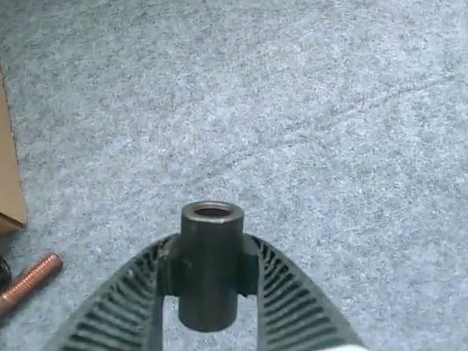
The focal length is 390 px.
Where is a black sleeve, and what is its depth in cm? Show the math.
Location: (209, 289)
Edge pixels: (201, 330), (210, 201)
Span in the image = sqrt((210 - 201)**2 + (330 - 201)**2) = 129 px
Actual span ~ 3.8 cm
Distance from the camera = focal length * actual span / span in the image = 390 * 3.8 / 129 = 11.5 cm
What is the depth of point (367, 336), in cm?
16.8
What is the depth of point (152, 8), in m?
0.266
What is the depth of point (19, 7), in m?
0.284
